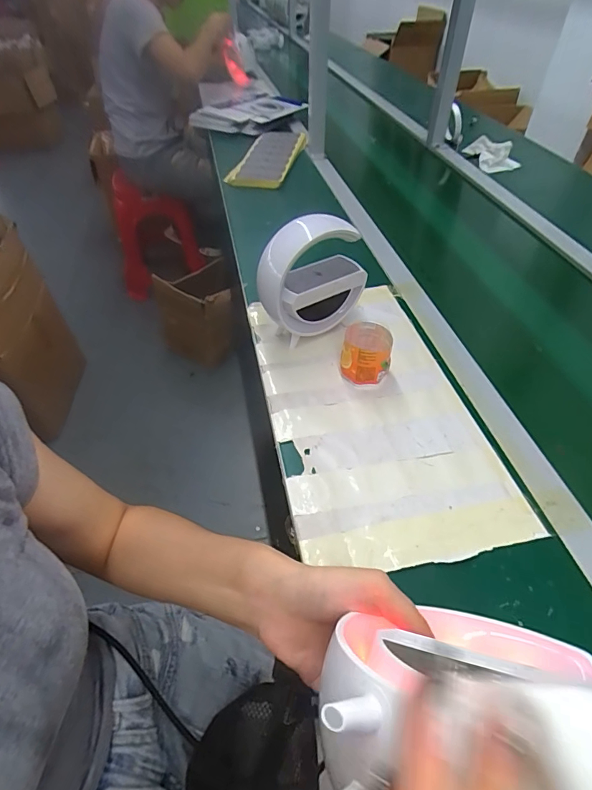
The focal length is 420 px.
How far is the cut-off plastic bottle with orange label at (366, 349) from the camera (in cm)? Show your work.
Edges: (366, 321), (366, 385)
Actual size ≈ 8.2 cm
Size in the image = 385 − 321 = 64 px
Distance from the camera = focal length × actual size / size in the image = 420 × 8.2 / 64 = 53.8 cm
